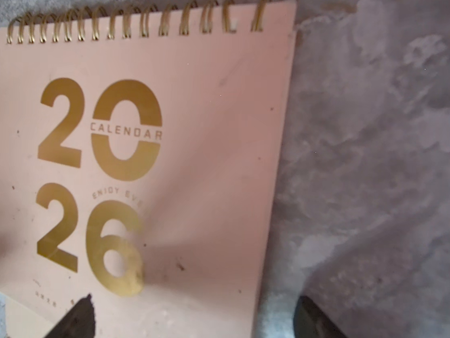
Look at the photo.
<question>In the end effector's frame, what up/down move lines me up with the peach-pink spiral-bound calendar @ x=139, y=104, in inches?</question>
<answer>up by 2.3 inches</answer>
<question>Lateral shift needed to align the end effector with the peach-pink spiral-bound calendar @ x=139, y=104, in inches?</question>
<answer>left by 0.8 inches</answer>
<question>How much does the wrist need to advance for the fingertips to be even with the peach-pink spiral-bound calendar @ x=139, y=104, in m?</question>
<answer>approx. 0.038 metres</answer>
